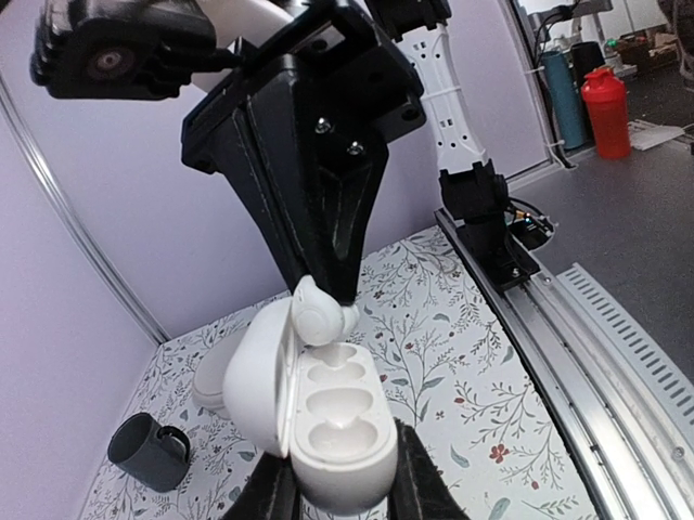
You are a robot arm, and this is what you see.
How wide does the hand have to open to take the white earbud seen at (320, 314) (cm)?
1.9 cm
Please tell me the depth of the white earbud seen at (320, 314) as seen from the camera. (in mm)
110 mm
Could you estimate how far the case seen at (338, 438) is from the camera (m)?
0.072 m
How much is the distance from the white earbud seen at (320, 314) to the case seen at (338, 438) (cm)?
4.4 cm
